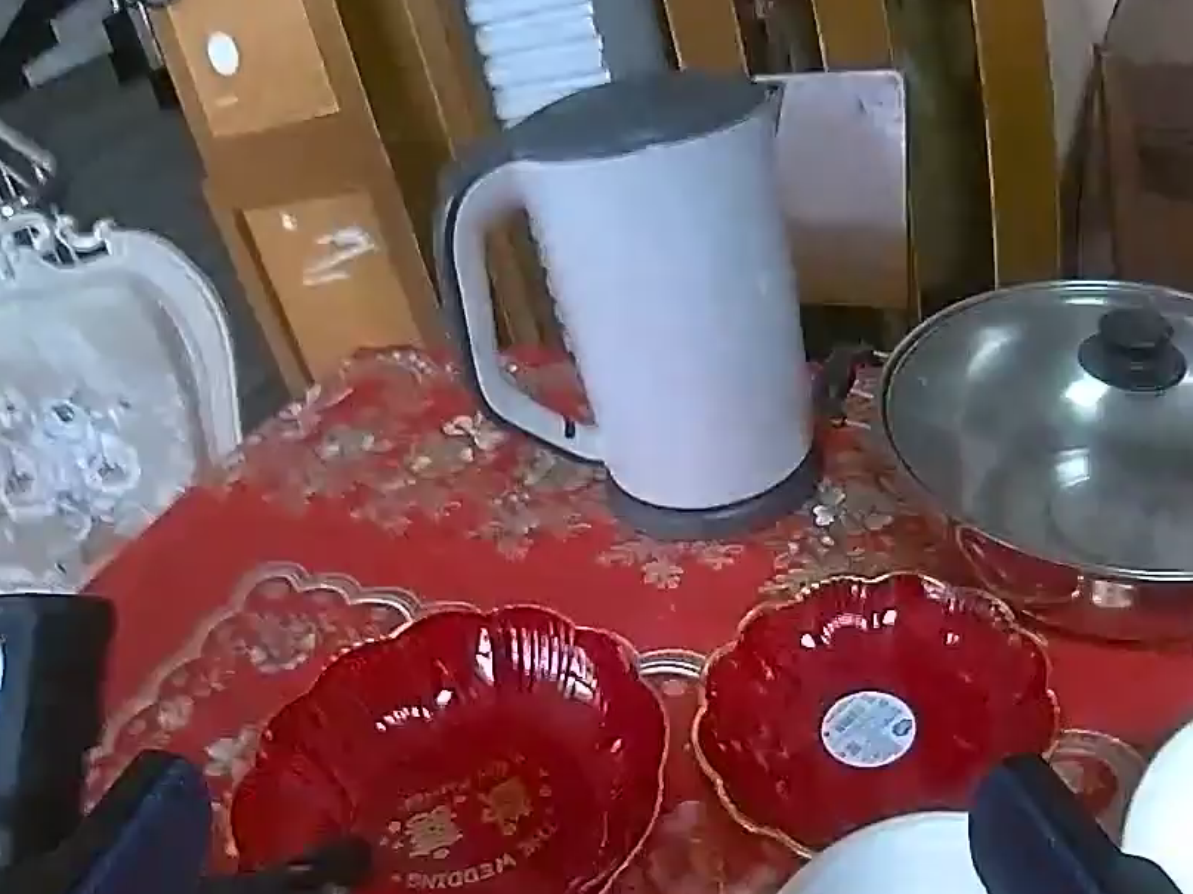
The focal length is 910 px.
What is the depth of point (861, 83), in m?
0.87
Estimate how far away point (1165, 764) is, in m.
0.28
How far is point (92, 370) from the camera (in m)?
0.87
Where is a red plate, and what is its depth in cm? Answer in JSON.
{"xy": [855, 705], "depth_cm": 40.5}
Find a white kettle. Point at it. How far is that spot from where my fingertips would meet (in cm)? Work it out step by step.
Where the fingertips would meet: at (595, 743), depth ≈ 12.9 cm
White kettle: at (640, 185), depth ≈ 40.1 cm
Ahead = object depth - fingertip depth = 40.1 - 12.9 = 27.2 cm
Right of the fingertips ≈ 2.3 cm
Down from the fingertips ≈ -17.7 cm
Distance = sqrt(ahead^2 + right^2 + down^2) = sqrt(27.2^2 + 2.3^2 + (-17.7)^2) = 32.5 cm
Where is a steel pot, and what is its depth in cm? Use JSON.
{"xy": [1125, 452], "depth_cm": 46.4}
